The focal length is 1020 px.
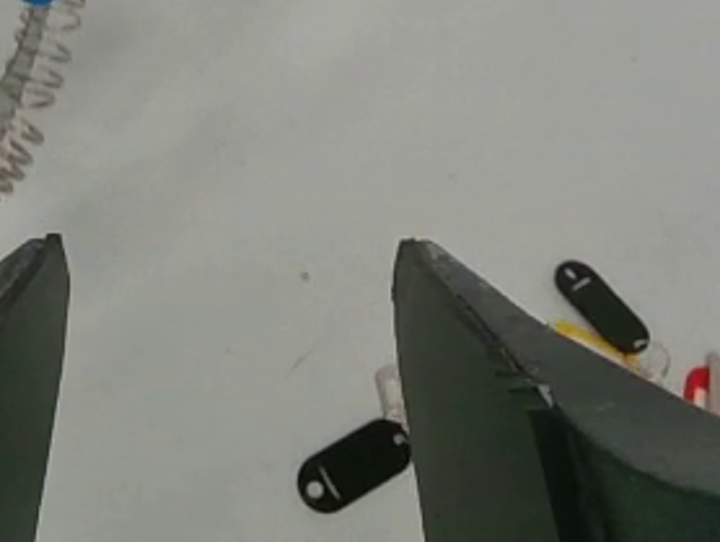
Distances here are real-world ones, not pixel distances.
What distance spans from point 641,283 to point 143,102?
233mm

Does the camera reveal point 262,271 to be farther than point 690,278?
No

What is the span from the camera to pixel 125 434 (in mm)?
380

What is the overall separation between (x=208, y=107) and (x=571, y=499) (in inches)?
15.22

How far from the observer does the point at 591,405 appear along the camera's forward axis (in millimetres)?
90

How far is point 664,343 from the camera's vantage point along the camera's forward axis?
0.455 m

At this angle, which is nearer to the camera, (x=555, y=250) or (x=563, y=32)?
(x=555, y=250)

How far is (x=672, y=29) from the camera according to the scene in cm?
53.4

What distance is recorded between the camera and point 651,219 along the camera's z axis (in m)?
0.482

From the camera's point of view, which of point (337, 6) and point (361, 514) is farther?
point (337, 6)

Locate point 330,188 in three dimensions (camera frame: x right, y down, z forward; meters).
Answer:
(-0.014, -0.037, 0.445)

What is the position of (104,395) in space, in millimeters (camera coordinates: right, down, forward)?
(-97, 47, 384)

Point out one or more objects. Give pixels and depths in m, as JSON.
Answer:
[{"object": "black-tagged key", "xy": [350, 470], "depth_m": 0.394}]

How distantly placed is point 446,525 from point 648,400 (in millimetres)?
37

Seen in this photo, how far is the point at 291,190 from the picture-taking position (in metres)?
0.439

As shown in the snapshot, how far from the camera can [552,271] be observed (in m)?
0.457

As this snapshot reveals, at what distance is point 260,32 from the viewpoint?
46.9 cm

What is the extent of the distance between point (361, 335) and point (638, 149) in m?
0.174
